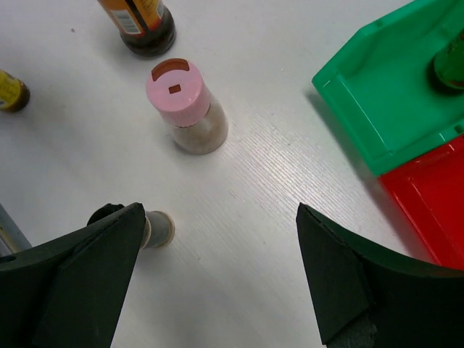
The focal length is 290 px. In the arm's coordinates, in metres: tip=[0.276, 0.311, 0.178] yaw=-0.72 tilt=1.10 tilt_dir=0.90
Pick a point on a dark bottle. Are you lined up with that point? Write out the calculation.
Dark bottle: at (143, 22)
Where the gripper would land if lowered straight down: (240, 225)
Error right in the picture: about -0.099 m
Error up in the picture: about 0.207 m
Picture right, in the arm's axes = (cos(yaw), sin(yaw)) = (cos(-0.72), sin(-0.72)) = (0.752, -0.659)
Picture up, in the arm's axes = (-sin(yaw), cos(yaw)) = (0.659, 0.752)
Move = error right * picture right + error up * picture up = -0.099 * (0.752, -0.659) + 0.207 * (0.659, 0.752) = (0.062, 0.221) m
New position = tip + move = (0.276, 0.311) + (0.062, 0.221) = (0.338, 0.532) m
Distance to move = sqrt(0.062^2 + 0.221^2) = 0.230 m
Lined up (within 0.02 m)? 0.230 >= 0.02, so no
